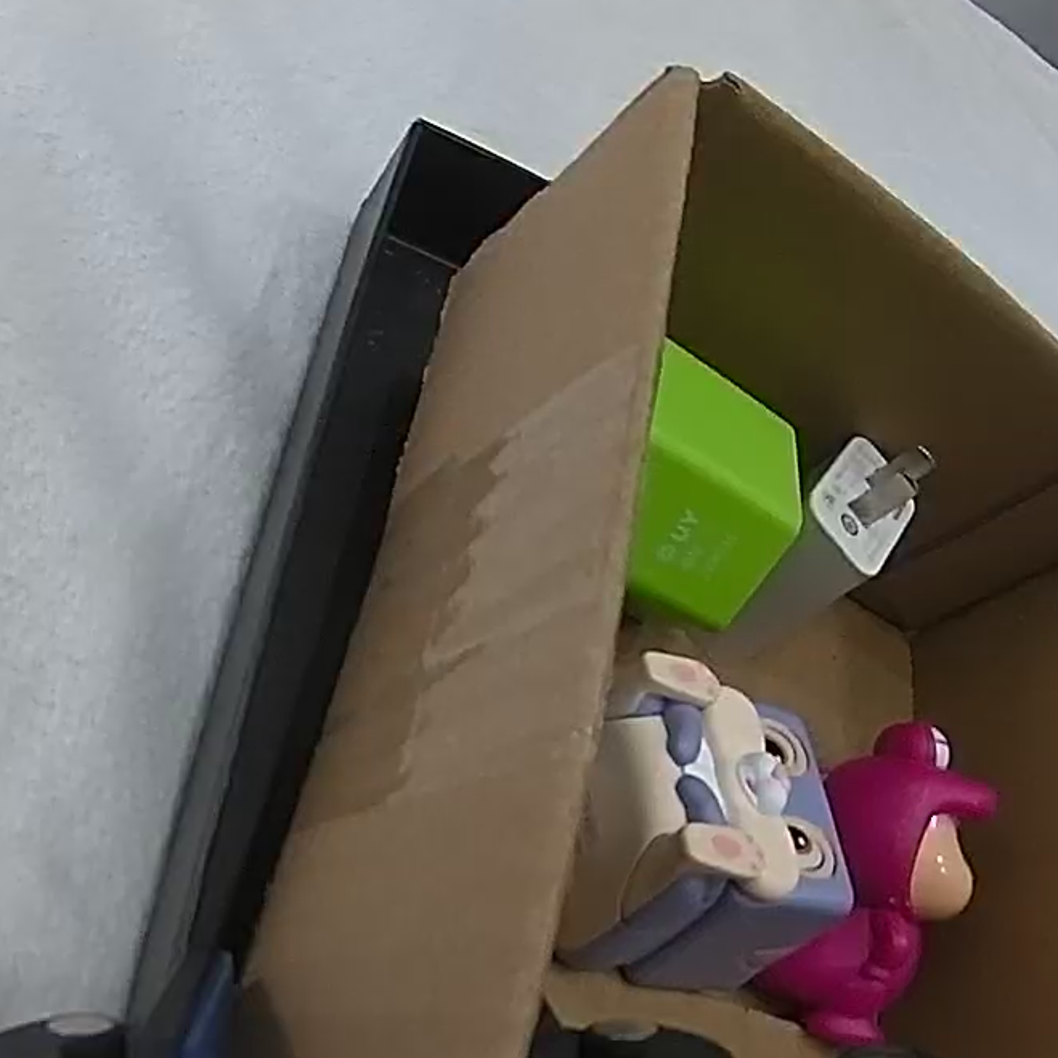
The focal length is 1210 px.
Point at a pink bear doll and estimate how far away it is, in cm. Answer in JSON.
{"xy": [901, 806], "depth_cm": 22.3}
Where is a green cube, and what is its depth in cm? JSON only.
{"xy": [723, 508], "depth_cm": 20.9}
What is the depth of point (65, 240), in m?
0.236
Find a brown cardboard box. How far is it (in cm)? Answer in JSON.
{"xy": [1053, 617], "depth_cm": 24.8}
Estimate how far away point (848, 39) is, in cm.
42.1
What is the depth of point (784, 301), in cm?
21.1
